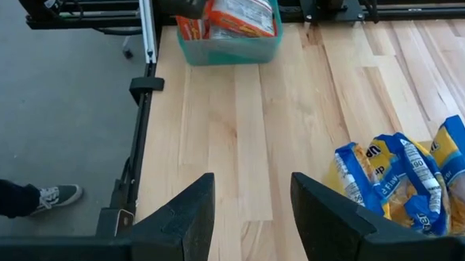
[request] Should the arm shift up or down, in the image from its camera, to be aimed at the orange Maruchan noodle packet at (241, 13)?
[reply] Nudge it up.
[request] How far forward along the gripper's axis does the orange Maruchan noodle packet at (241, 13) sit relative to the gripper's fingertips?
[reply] About 364 millimeters along the axis.
